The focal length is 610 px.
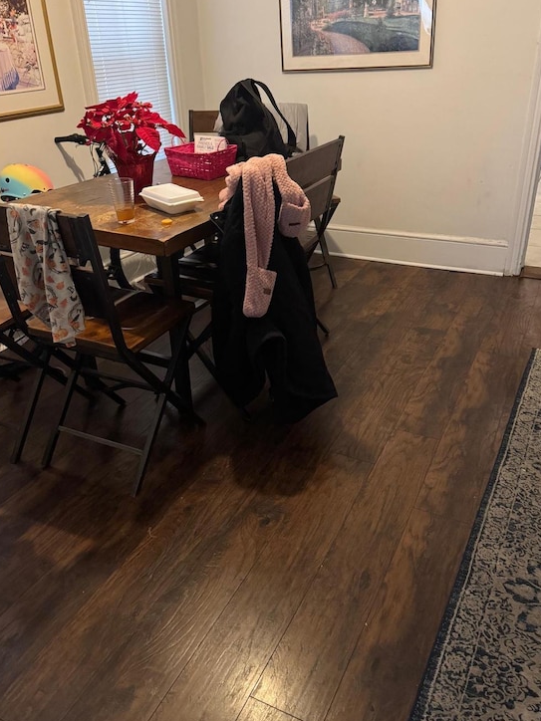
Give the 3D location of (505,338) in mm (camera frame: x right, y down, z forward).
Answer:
(1123, -107, 2903)

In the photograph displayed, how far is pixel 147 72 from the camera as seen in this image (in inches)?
146

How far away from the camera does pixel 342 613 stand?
5.24 feet

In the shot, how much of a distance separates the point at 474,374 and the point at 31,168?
7.27 ft

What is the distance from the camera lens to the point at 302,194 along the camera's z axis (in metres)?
1.91

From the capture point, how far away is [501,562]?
1713 millimetres

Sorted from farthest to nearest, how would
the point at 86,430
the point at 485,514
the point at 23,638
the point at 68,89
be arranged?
the point at 68,89 → the point at 86,430 → the point at 485,514 → the point at 23,638

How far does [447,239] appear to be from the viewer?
146 inches

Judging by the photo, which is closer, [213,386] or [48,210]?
[48,210]

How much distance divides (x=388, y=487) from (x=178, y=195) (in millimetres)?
1200

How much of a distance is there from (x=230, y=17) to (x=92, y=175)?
1.45 m

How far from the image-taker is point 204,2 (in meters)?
3.91

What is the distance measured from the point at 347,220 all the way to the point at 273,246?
220cm

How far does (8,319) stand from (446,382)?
5.69 feet

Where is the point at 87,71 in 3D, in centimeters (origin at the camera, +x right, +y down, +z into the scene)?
(-97, -152, 320)

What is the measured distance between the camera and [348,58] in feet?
11.7

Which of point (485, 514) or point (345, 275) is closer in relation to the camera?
point (485, 514)

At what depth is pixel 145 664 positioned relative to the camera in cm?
149

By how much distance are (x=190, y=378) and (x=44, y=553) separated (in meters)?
1.08

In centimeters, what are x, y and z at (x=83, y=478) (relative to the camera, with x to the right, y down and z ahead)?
(-65, 41, 213)

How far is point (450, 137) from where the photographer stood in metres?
3.47

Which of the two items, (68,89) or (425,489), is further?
(68,89)

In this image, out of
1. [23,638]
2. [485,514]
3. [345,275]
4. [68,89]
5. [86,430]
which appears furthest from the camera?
[345,275]
